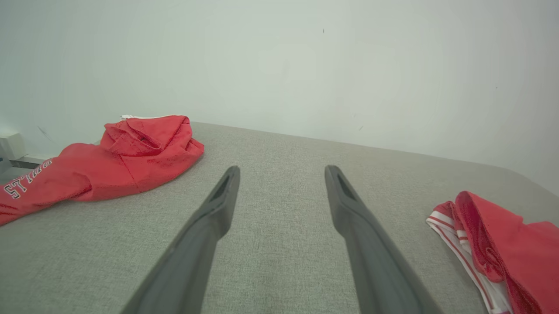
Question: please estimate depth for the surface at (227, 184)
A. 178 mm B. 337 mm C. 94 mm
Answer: C

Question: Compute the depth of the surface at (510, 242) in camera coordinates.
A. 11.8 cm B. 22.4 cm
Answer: B

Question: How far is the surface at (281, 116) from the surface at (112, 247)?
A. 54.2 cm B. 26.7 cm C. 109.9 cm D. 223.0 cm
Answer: A

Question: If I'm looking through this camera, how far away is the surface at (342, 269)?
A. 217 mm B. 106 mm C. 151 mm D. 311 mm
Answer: A

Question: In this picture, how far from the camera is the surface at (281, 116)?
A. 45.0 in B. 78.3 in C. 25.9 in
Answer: C

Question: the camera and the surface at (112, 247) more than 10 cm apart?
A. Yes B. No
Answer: A

